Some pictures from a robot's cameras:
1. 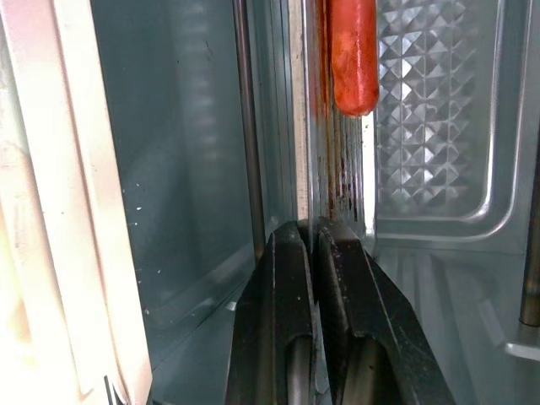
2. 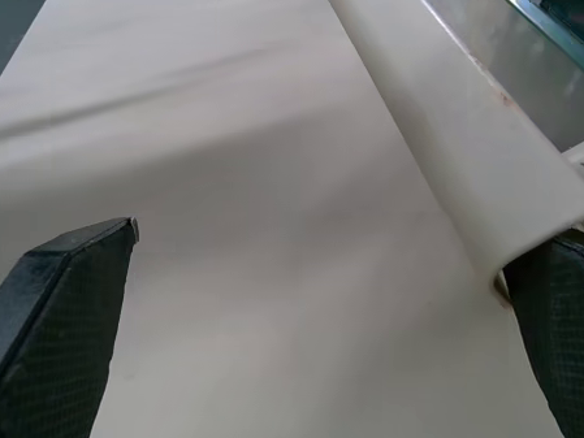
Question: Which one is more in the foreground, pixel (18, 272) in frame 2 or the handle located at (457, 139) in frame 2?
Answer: pixel (18, 272) in frame 2

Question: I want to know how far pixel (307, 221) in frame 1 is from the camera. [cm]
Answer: 8.3

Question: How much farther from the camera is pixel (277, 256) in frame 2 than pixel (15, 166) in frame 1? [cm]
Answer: 12.9

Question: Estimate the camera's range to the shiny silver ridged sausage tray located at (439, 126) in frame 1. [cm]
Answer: 27.9

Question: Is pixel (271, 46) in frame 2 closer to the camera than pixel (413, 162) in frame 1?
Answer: No

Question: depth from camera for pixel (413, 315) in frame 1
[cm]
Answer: 6.1

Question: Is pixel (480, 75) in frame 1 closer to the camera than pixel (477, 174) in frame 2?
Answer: No

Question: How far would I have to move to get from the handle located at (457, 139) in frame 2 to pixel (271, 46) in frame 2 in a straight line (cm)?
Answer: 28.5

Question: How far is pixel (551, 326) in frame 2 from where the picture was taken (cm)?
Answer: 7.9

